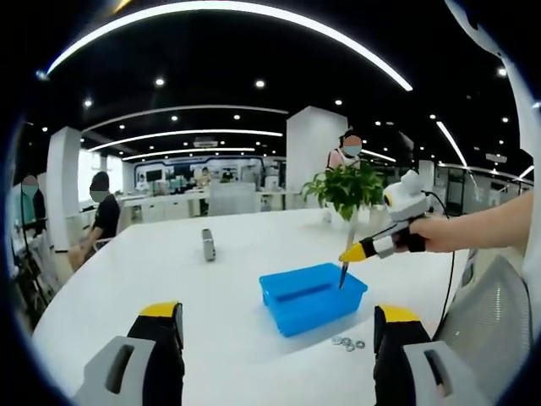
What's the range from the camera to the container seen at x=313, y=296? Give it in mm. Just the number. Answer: 336
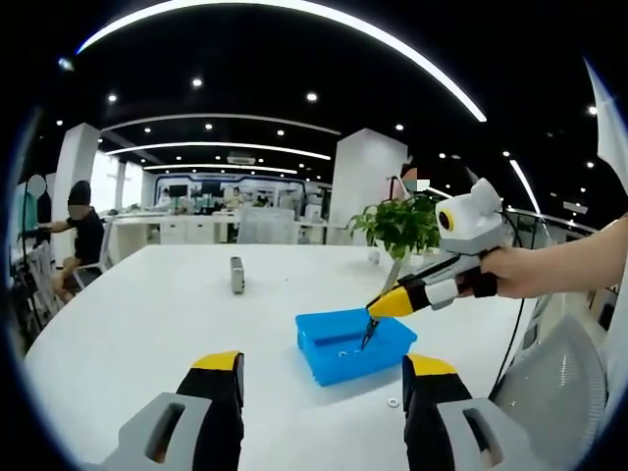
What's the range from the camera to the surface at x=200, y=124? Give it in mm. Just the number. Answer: 2902
